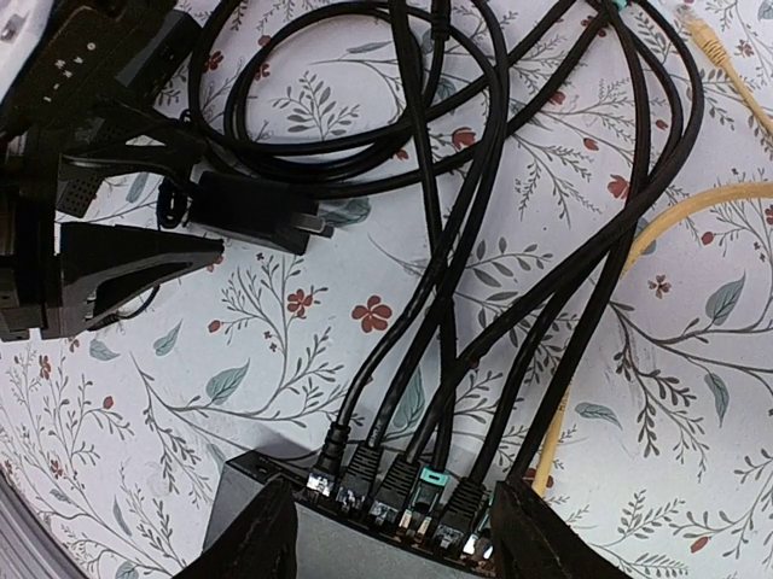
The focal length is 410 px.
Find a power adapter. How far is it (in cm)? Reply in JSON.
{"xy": [259, 211], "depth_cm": 17.2}
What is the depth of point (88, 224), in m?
0.109
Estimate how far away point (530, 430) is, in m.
0.145
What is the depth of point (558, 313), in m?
0.151
